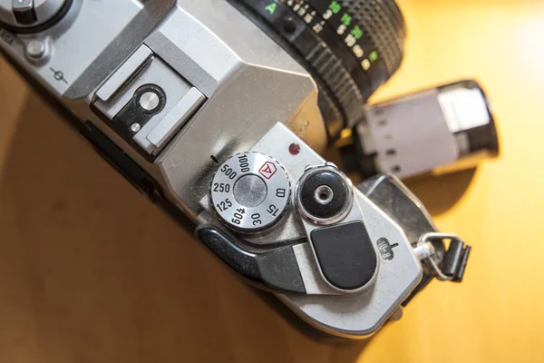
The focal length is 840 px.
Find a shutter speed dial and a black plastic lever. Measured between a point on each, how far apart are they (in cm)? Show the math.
Shutter speed dial: at (250, 192), depth ~ 22.5 cm
Black plastic lever: at (256, 263), depth ~ 22.3 cm
Difference across the image ~ 1.9 cm
Depth difference = 22.5 - 22.3 = 0.2 cm
Total distance = sqrt(difference across the image**2 + depth difference**2) = sqrt(1.9**2 + 0.2**2) = 1.9 cm
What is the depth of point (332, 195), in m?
0.224
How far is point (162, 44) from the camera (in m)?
0.225
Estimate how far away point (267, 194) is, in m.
0.224
